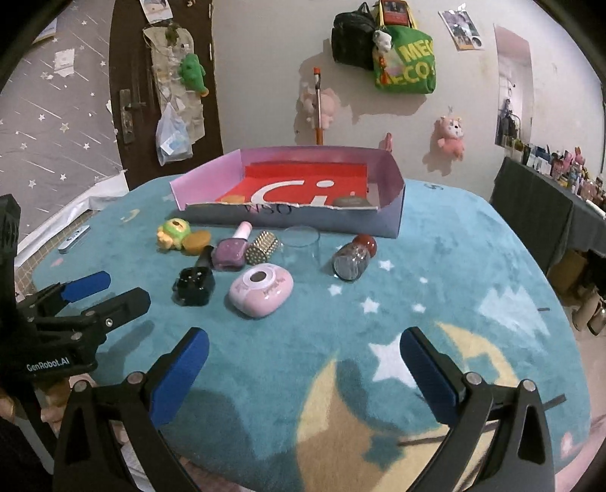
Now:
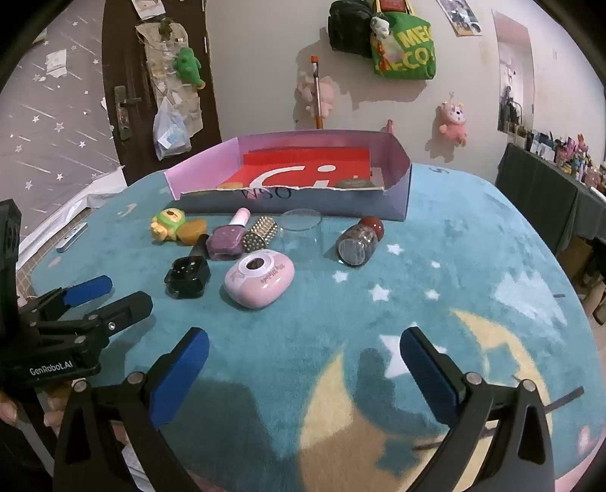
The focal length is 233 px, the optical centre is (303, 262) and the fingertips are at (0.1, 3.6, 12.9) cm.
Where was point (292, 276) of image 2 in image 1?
[291, 288]
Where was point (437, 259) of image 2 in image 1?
[425, 275]
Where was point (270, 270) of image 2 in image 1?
[272, 283]
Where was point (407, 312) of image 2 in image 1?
[395, 323]
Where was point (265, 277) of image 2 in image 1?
[267, 289]
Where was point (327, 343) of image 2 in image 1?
[321, 349]
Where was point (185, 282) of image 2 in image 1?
[192, 290]
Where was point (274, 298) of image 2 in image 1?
[274, 308]
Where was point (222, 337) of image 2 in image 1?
[226, 341]
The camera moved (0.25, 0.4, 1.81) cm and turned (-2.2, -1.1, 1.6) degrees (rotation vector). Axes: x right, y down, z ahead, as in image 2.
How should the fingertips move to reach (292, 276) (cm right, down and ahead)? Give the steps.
In image 1: (291, 288)
Lens distortion: small
Corrected for the turn = (291, 288) rotated by (2.2, 1.1, -1.6) degrees = (296, 279)
Disparity in x = 296 - 292 = 4 px, too small to triangulate
Estimated depth ≈ 16.8 cm
Right of the camera = (x - centre x) × depth / focal length = (292 - 303) × 16.8 / 233 = -0.8 cm
Down from the camera = (y - centre y) × depth / focal length = (276 - 262) × 16.8 / 233 = 1.0 cm
From the fingertips = (right, down, depth) - fingertips = (-0.8, 1.0, 16.8) - (0.1, 3.6, 12.9) = (-0.9, -2.6, 3.9) cm
Would closing now pinch that exact spot? no
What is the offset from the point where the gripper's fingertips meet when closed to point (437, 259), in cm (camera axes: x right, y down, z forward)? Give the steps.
In image 1: (425, 275)
Lens distortion: too large to triangulate
Estimated depth ≈ 18.8 cm
Right of the camera ≈ 12.3 cm
Down from the camera ≈ -0.3 cm
From the fingertips = (right, down, depth) - fingertips = (12.3, -0.3, 18.8) - (0.1, 3.6, 12.9) = (12.2, -3.9, 5.9) cm
Would closing now pinch that exact spot? no
